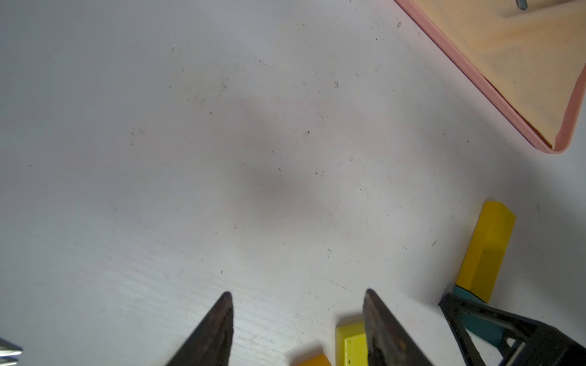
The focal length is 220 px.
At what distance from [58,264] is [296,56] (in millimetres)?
201

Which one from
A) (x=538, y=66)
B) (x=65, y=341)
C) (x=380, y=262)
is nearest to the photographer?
(x=65, y=341)

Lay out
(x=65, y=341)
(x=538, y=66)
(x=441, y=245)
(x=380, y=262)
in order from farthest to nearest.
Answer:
(x=538, y=66) > (x=441, y=245) > (x=380, y=262) > (x=65, y=341)

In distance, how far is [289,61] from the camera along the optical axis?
174 mm

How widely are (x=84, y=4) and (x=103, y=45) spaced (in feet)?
0.08

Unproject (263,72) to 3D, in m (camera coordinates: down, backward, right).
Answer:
(-0.079, -0.167, -0.023)

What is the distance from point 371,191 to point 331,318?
0.10 m

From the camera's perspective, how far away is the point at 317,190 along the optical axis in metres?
0.18

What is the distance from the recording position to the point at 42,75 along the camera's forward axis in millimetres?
130

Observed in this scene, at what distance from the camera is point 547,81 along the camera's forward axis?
0.827 ft

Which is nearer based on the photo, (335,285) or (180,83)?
(180,83)

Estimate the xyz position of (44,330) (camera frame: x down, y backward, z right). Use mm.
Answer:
(78, -131, -140)

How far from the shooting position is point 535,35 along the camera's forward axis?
24.4cm

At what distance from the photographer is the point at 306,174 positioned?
17.7cm

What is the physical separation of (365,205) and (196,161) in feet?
0.45

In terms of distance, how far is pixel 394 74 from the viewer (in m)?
0.20

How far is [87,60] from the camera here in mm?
136

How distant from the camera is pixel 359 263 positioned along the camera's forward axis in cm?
19.0

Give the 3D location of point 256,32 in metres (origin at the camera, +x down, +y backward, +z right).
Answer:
(-0.107, -0.166, -0.028)

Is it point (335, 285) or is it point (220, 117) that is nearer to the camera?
point (220, 117)

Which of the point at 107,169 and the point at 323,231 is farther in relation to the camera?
the point at 323,231

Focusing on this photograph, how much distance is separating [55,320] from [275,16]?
23.4 centimetres

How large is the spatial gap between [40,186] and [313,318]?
19.4cm
